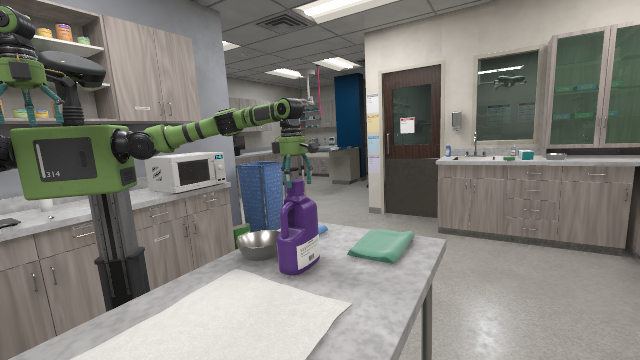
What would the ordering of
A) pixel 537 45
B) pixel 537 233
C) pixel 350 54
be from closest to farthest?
pixel 537 233
pixel 537 45
pixel 350 54

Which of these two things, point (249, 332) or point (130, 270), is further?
point (130, 270)

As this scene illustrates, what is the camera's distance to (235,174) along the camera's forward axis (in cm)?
354.4

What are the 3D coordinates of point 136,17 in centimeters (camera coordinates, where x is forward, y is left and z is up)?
(252.6, 160.8, 142.4)

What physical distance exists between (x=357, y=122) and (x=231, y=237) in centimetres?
535.9

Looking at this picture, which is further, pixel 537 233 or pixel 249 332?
pixel 537 233

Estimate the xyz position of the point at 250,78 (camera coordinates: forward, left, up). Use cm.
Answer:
(711.0, 171.5, 250.4)

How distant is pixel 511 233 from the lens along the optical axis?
315.2 centimetres

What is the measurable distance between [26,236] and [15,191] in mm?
647

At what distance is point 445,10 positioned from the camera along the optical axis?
3.588 metres

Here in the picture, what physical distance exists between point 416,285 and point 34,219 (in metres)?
2.150

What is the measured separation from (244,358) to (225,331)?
0.104 meters

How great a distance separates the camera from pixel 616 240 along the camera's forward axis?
2.712 meters

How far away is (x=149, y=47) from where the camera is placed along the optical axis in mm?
2314

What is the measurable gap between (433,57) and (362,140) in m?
3.765

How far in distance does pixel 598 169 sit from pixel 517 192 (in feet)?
2.186

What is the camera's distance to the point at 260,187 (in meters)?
3.296

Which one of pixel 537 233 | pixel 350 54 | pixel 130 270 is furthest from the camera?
pixel 350 54

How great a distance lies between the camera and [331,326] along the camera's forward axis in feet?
2.125

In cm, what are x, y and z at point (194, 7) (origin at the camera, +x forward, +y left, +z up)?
(299.2, 130.3, 179.1)

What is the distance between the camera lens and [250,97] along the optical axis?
741.2cm

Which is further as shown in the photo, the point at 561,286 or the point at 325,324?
the point at 561,286

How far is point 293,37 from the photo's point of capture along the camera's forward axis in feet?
14.010
